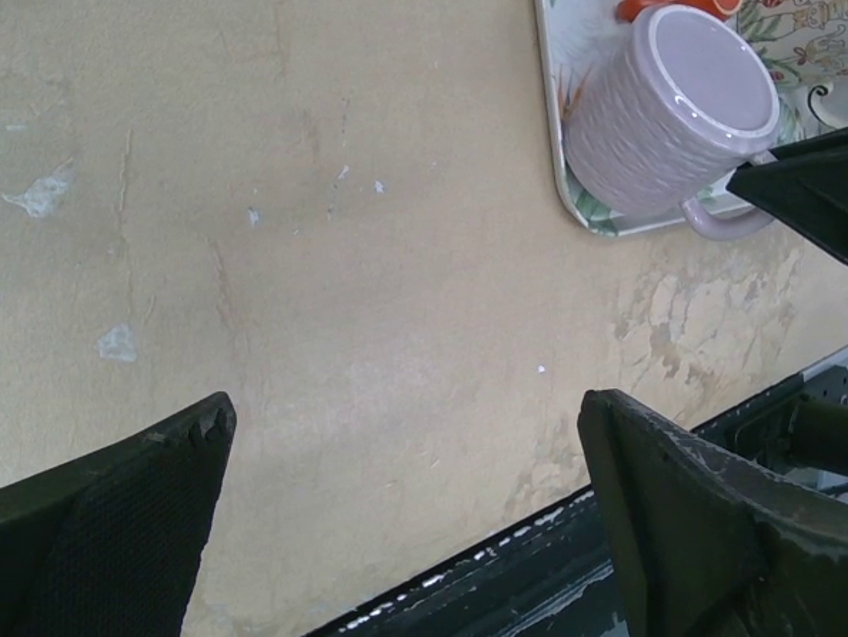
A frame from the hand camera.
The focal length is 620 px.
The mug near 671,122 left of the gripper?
No.
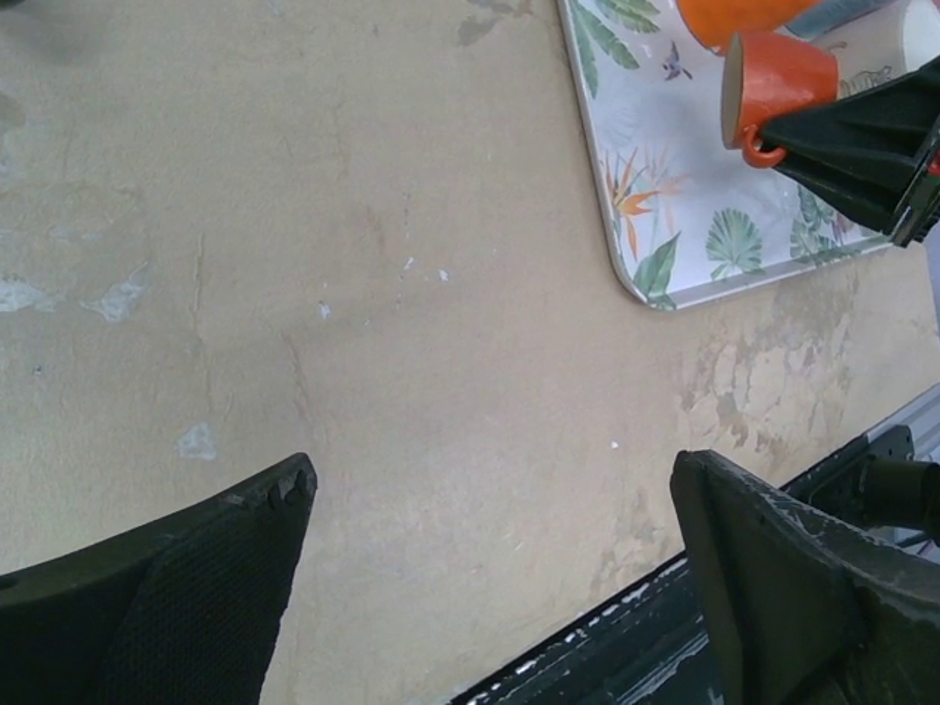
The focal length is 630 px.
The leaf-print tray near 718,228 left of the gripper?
No.
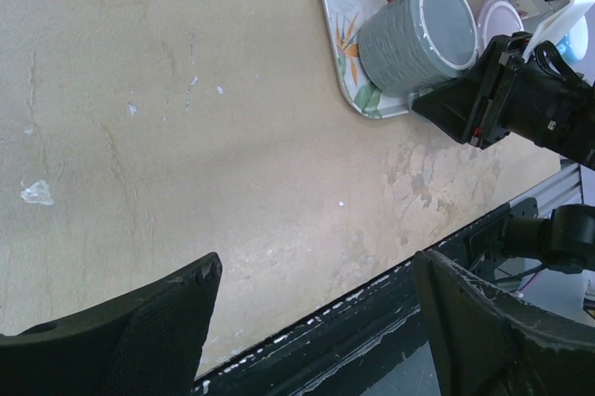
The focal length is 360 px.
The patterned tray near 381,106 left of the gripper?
No.
